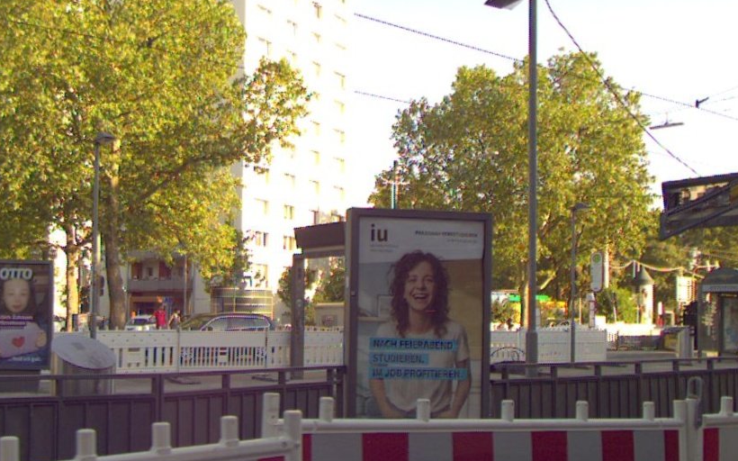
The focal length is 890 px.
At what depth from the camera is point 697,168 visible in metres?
13.2

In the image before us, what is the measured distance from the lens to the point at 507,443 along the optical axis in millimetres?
8241

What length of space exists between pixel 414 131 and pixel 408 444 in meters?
54.6

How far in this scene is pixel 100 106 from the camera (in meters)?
33.3

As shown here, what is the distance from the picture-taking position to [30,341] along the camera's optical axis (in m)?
14.8

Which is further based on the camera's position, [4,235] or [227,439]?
[4,235]

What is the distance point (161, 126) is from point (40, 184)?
22.9 feet

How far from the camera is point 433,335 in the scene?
802 centimetres

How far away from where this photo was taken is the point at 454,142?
58666 mm

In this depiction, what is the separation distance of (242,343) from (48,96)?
1804 centimetres

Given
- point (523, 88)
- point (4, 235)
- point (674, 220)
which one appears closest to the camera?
point (523, 88)

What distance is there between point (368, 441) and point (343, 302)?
1201 mm

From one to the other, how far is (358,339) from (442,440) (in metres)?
1.16

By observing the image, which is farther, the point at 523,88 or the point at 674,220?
the point at 674,220

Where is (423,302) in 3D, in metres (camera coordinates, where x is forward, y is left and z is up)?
(8.03, -0.47, -0.62)

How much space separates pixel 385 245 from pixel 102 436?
326 cm

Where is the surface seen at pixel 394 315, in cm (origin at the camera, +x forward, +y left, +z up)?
(791, -21, -73)

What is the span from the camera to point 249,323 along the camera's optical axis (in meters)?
19.1

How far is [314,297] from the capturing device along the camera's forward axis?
72219 mm

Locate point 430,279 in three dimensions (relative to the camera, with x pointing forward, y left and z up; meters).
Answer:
(8.04, -0.52, -0.42)

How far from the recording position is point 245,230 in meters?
63.3

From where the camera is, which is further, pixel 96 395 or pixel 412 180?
pixel 412 180

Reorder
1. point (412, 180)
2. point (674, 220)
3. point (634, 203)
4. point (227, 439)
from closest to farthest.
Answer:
1. point (227, 439)
2. point (674, 220)
3. point (634, 203)
4. point (412, 180)
